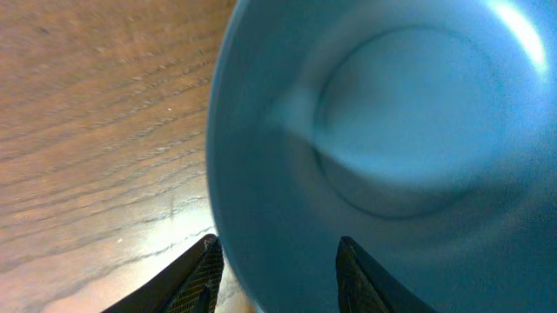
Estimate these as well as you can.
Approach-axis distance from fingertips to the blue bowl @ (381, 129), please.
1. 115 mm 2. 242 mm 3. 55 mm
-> 3. 55 mm
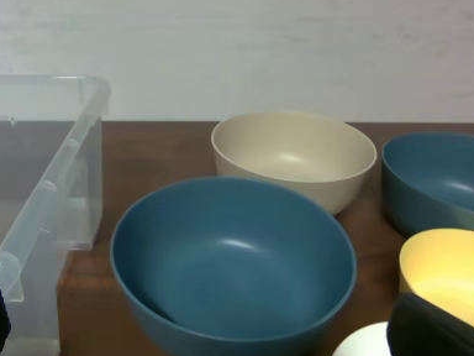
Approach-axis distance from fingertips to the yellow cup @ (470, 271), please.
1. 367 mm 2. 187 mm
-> 2. 187 mm
